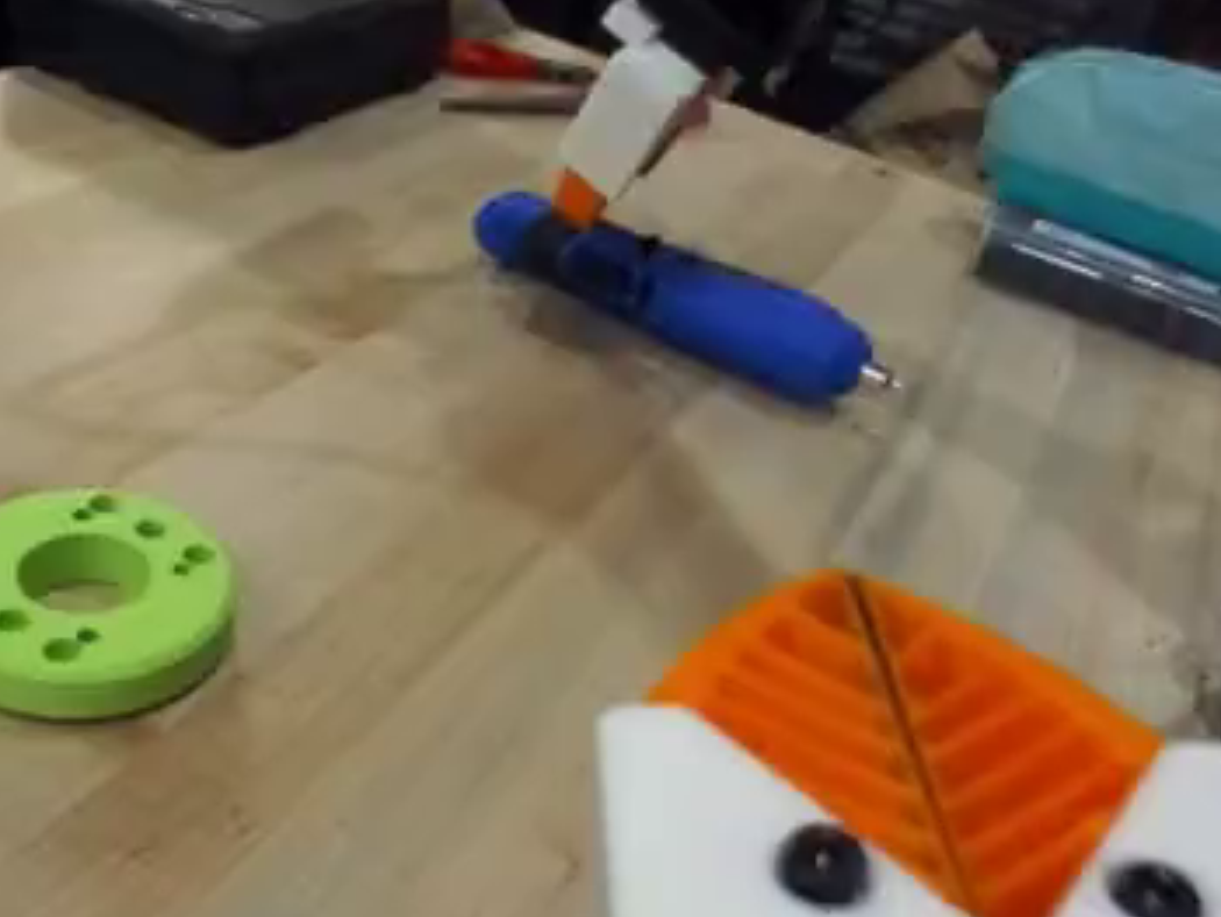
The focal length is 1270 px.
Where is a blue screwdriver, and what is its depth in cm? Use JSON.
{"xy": [748, 326], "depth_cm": 58.0}
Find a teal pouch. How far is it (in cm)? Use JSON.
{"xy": [1152, 151], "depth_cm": 75.2}
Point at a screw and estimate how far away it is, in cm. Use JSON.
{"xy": [818, 862], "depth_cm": 11.0}
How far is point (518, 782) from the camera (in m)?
0.38
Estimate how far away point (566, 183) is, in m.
0.56
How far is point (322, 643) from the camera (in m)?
0.41
